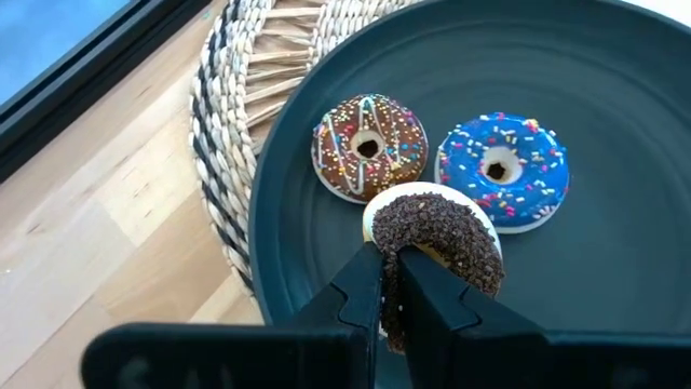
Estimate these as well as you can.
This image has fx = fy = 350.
Quick check: how far is the chocolate-sprinkled donut located at (443, 233) from the black plate located at (605, 75)?
1) 118 millimetres
2) 211 millimetres
1
the depth at the black plate located at (605, 75)?
1) 92 millimetres
2) 152 millimetres
2
Depth-wise, the spot at (503, 110) or the chocolate-sprinkled donut located at (443, 233): which comes first?
1) the spot at (503, 110)
2) the chocolate-sprinkled donut located at (443, 233)
2
I want to know how far the spot at (205, 136) is from the camera.
1) 19 millimetres
2) 86 millimetres
3) 183 millimetres
4) 41 millimetres
3
The spot at (214, 208) — depth?
1) 167 millimetres
2) 94 millimetres
1
Tell which is farther away: the spot at (488, 129) or the spot at (569, 53).
1) the spot at (488, 129)
2) the spot at (569, 53)
2
Which one is closer up, the spot at (272, 217) or the spot at (51, 48)?
1) the spot at (51, 48)
2) the spot at (272, 217)
2
How far would I have to move to get from the spot at (51, 48) to the spot at (503, 110) in a straight line?
1) 255 millimetres
2) 177 millimetres
1
